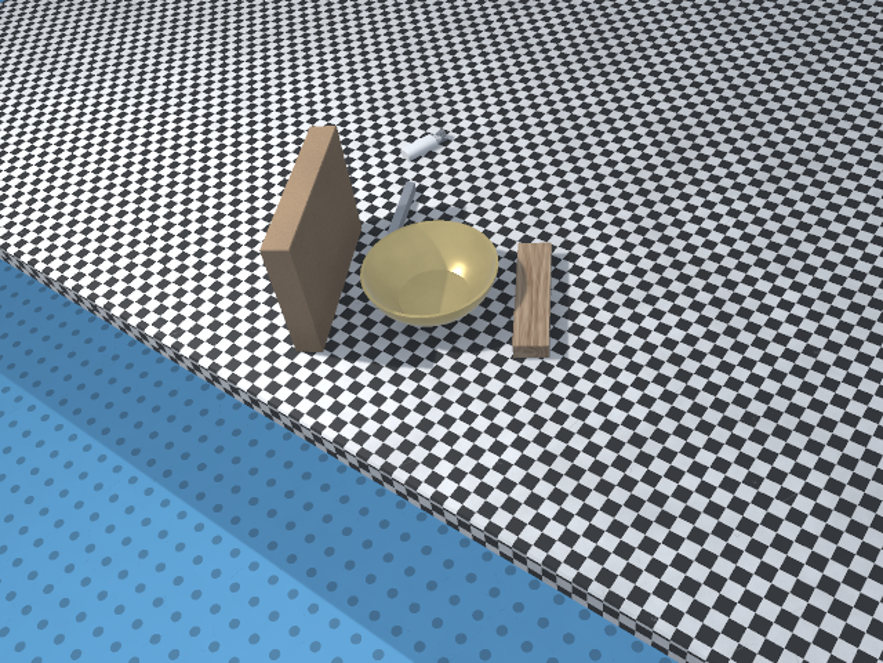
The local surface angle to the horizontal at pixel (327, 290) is 90°.
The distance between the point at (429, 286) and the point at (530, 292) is 98 millimeters.
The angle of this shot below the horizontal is 47°.
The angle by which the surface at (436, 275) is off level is 4°.
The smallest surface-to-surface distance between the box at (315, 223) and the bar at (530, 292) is 163 millimeters.
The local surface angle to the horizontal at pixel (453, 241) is 60°.
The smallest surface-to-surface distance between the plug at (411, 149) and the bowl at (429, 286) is 151 millimeters.
